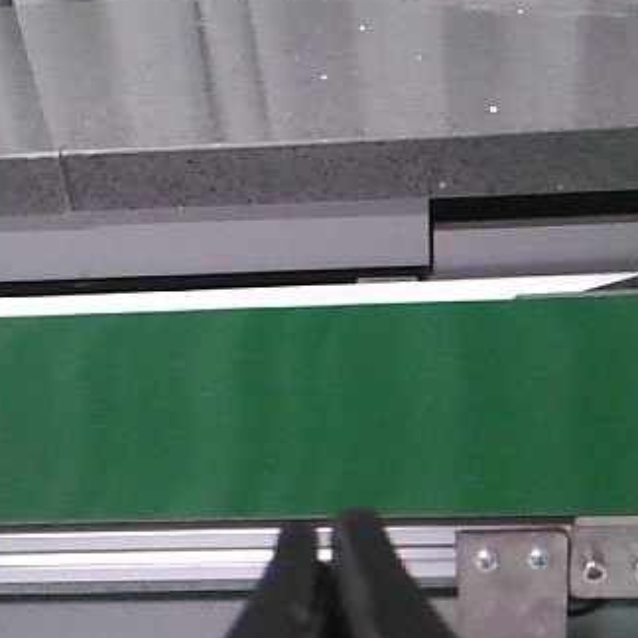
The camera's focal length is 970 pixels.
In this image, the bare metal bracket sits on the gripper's right.
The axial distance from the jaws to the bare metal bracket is 155 mm.
